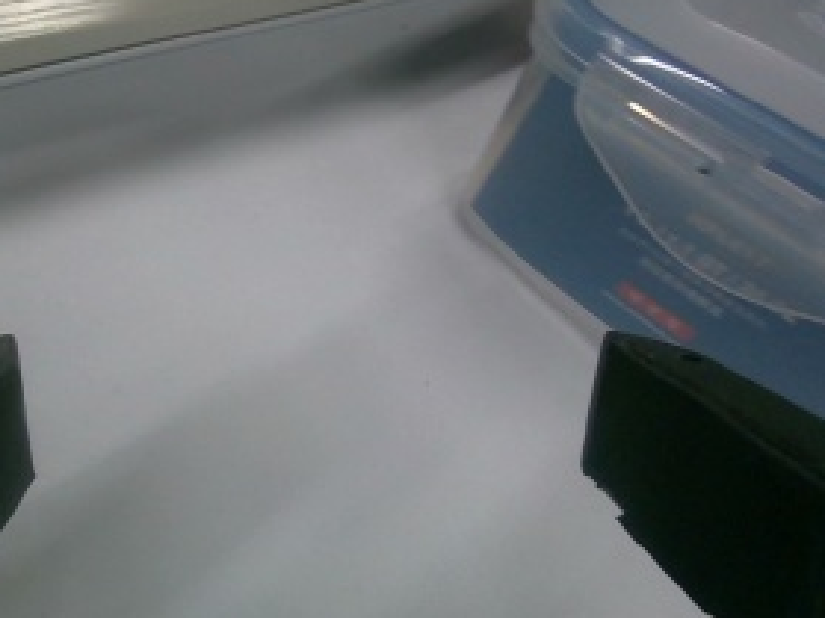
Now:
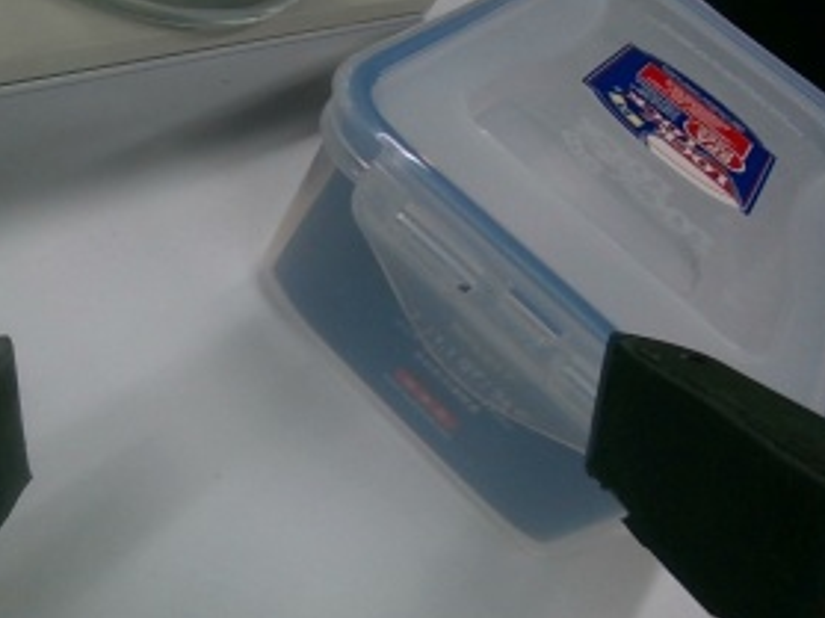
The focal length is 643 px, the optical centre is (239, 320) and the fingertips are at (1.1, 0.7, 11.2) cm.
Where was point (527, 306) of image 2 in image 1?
[786, 174]
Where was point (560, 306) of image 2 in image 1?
out of view
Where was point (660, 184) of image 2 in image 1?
out of view
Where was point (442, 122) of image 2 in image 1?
[665, 16]
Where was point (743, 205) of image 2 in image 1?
out of view
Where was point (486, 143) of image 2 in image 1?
[717, 30]
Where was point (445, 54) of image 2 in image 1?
out of view
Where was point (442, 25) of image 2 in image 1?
out of view
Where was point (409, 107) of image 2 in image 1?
[628, 6]
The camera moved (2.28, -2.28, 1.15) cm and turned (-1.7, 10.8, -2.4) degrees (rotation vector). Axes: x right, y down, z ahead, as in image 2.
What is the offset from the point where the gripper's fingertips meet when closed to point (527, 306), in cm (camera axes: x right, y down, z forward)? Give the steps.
In image 1: (786, 174)
Lens distortion: small
With the camera's turn undone = (786, 174) rotated by (1.7, -10.8, 2.4) degrees = (612, 191)
Disparity in y = 191 - 306 = -115 px
Pixels from centre = 191 - 320 = -129 px
Depth = (focal length · move down - pixels from centre · move ahead) / disparity = (643 · (-2.28) - (-129) · 1.15) / (-115) = (-1466.04 - (-148.35)) / (-115) = -1317.69 / (-115) = 11.5 cm
Right of the camera = (x - centre x) · depth / focal length = (527 - 239) · 11.5 / 643 = 5.2 cm
Down from the camera = (y - centre y) · depth / focal length = (306 - 320) · 11.5 / 643 = -0.3 cm
From the fingertips = (right, down, depth) - fingertips = (5.2, -0.3, 11.5) - (1.1, 0.7, 11.2) = (4.1, -1.0, 0.3) cm
Is that point where the fingertips would close? maybe
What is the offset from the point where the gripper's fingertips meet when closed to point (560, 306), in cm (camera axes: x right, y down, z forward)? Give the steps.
In image 1: out of view, so can't triangulate
Depth ≈ 11.4 cm
Right of the camera = (x - centre x) · depth / focal length = (560 - 239) · 11.4 / 643 = 5.7 cm
Down from the camera = (y - centre y) · depth / focal length = (306 - 320) · 11.4 / 643 = -0.2 cm
From the fingertips = (right, down, depth) - fingertips = (5.7, -0.2, 11.4) - (1.1, 0.7, 11.2) = (4.6, -0.9, 0.2) cm
Is that point where the fingertips would close? maybe
